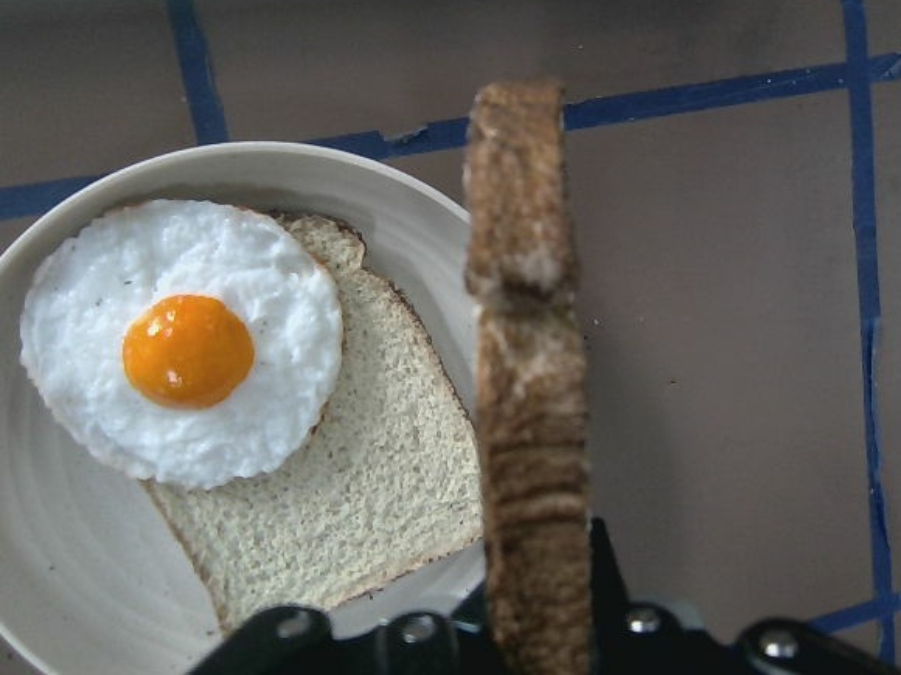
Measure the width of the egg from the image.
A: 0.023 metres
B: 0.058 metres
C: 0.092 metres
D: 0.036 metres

C

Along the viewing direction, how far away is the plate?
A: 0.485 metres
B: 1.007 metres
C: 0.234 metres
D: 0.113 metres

C

